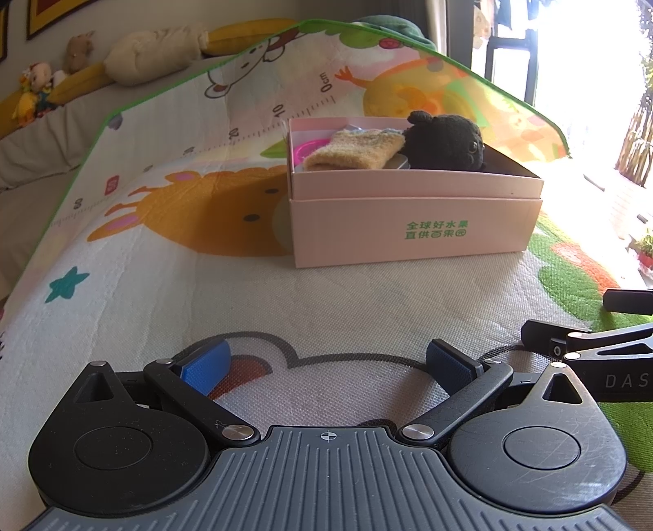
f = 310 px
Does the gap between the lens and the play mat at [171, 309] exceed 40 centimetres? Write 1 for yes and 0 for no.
0

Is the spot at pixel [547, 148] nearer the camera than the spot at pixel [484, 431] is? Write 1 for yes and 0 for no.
0

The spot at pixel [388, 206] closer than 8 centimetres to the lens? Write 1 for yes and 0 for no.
0

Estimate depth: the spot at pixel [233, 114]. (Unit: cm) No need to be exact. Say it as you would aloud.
Fifty-seven centimetres.

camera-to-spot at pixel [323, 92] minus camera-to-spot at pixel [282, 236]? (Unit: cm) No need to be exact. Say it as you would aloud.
Twenty-five centimetres.

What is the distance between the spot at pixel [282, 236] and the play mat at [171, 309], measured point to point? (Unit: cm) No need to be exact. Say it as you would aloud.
Eleven centimetres.

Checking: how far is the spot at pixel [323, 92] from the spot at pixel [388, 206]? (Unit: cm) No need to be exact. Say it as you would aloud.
Forty-three centimetres.

